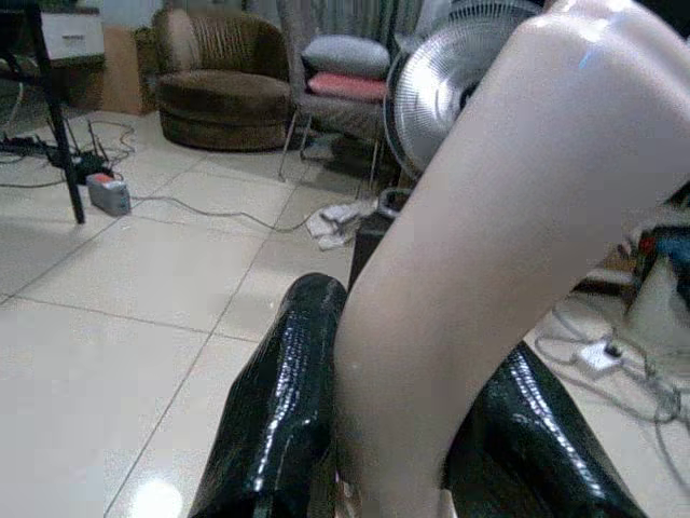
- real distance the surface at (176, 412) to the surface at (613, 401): 97.3 centimeters
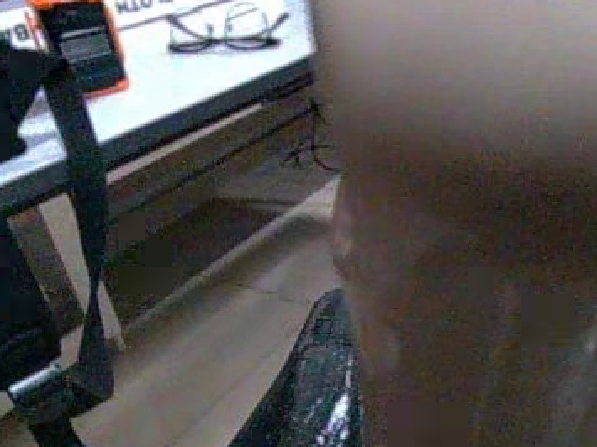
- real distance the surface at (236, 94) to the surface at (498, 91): 56.5 centimeters
